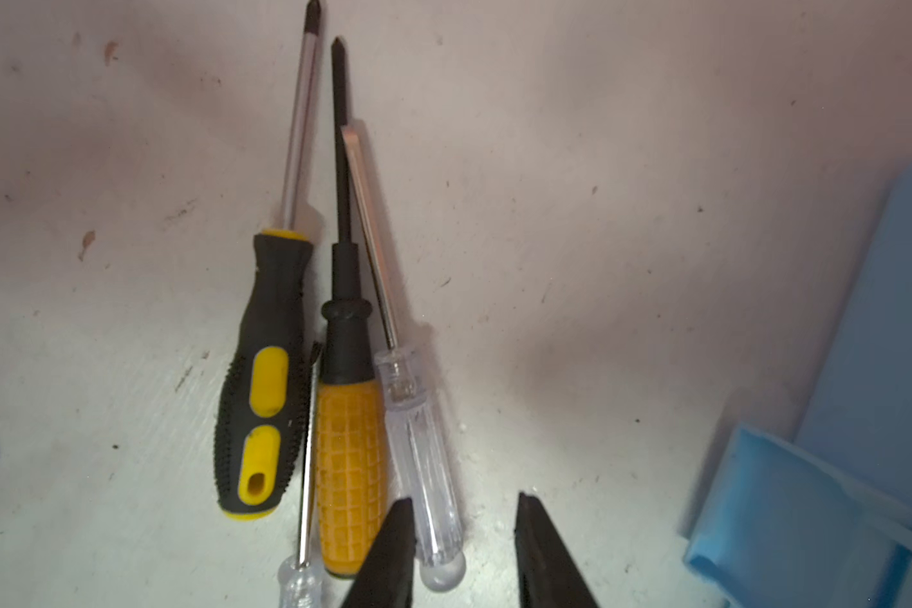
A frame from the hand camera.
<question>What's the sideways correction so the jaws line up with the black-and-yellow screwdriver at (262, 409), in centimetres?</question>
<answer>Approximately 5.7 cm to the left.</answer>
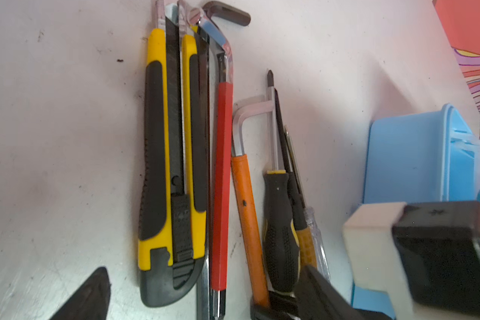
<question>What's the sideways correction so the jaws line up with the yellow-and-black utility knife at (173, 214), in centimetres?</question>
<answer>Approximately 1.5 cm to the left.</answer>
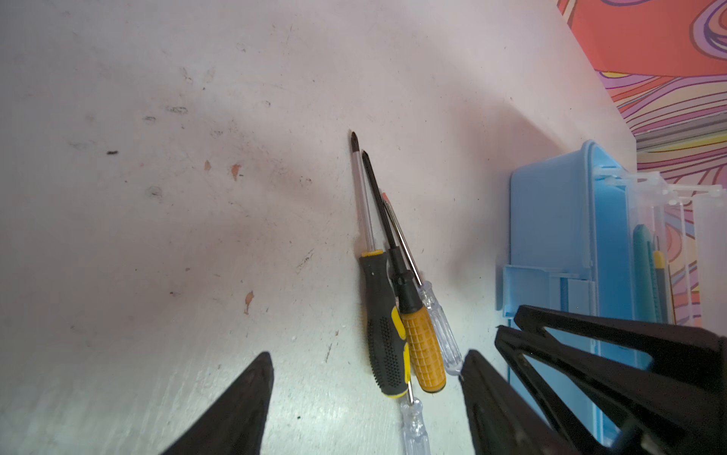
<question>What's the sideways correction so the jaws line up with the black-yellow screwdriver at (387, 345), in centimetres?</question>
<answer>Approximately 1.4 cm to the right.</answer>
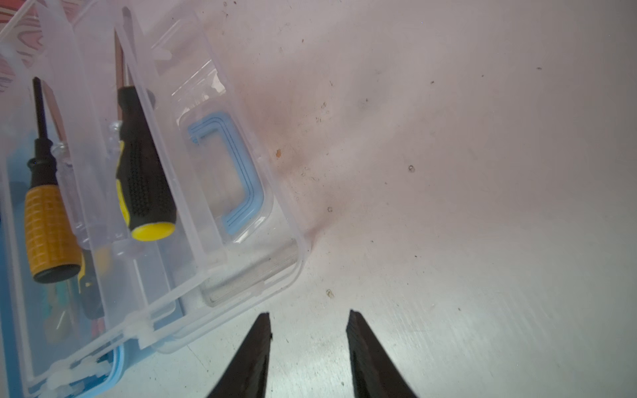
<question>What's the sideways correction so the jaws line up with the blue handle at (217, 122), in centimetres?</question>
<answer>Approximately 10.0 cm to the left.</answer>
